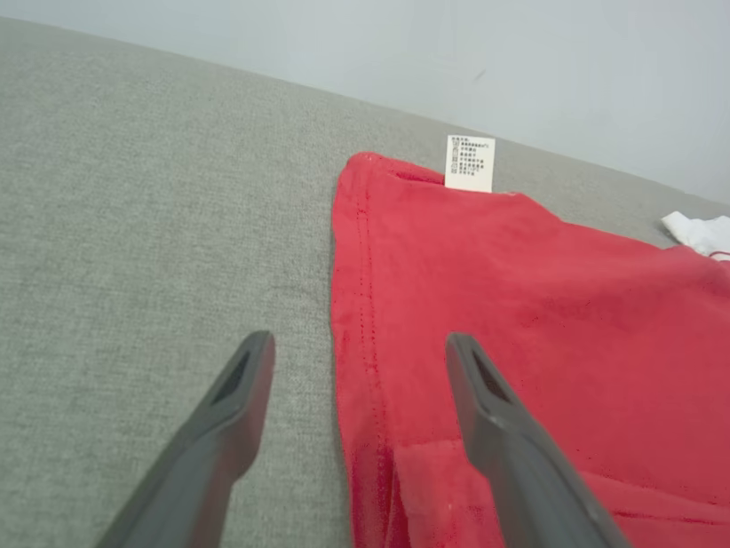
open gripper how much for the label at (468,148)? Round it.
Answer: 1 in
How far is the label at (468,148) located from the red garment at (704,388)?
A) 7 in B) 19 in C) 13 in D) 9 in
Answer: A
